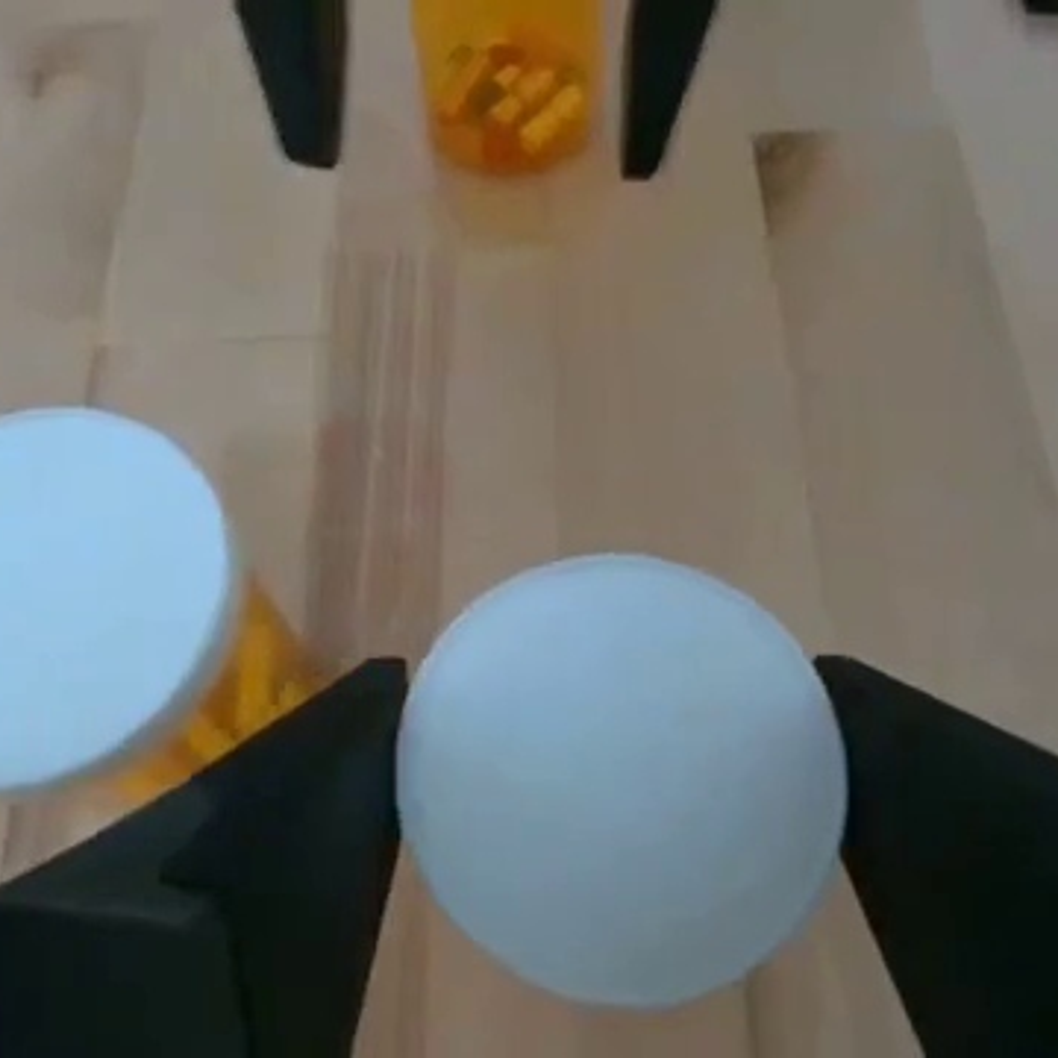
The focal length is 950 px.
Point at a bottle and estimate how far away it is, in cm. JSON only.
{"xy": [504, 48], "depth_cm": 18.6}
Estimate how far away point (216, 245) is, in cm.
20.1
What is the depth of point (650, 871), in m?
0.087
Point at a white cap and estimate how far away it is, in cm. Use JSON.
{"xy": [621, 759], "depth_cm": 9.1}
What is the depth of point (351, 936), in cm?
8.4
